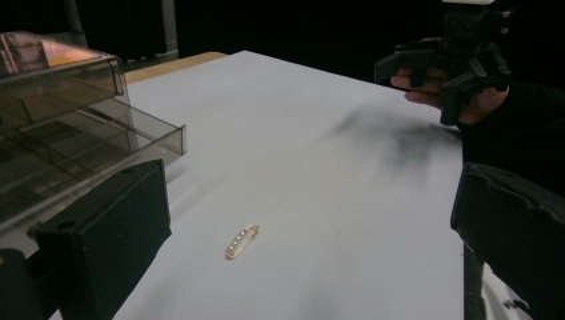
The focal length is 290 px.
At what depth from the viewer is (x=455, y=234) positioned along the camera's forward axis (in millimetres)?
268

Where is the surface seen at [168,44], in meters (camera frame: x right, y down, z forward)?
(-0.884, -0.896, 2.232)

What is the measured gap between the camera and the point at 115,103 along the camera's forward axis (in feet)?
0.866

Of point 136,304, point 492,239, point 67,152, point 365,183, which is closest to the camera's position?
point 492,239

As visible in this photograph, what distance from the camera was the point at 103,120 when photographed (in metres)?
0.262

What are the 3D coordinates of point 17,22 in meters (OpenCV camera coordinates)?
(-1.266, -0.661, 1.379)

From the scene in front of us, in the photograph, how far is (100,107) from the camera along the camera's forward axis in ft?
0.841

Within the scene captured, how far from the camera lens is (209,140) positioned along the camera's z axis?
1.167 ft

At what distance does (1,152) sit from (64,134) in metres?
0.041

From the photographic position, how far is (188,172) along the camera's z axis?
0.299m

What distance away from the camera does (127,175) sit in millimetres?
76

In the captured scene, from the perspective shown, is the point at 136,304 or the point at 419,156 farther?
the point at 419,156

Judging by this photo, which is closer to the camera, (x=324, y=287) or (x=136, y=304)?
(x=136, y=304)

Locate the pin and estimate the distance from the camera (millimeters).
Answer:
[241,240], 235 millimeters

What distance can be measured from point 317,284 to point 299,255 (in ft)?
0.091

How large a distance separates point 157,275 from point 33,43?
254mm

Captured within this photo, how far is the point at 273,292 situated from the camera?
0.662 ft

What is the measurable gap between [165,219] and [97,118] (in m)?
0.224
